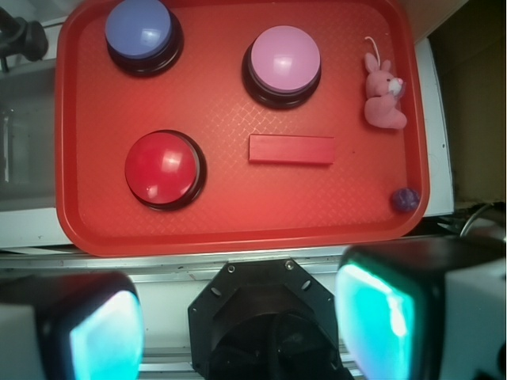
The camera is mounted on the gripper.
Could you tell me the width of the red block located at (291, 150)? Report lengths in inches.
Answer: Roughly 1.2 inches.
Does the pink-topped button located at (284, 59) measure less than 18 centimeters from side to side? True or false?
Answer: True.
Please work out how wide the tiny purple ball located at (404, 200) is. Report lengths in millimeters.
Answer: Roughly 29 millimeters.
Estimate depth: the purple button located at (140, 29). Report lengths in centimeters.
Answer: Roughly 26.3 centimeters.
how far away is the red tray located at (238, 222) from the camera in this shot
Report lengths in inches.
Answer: Roughly 11.2 inches.
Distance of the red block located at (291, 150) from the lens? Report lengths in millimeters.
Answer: Roughly 278 millimeters.
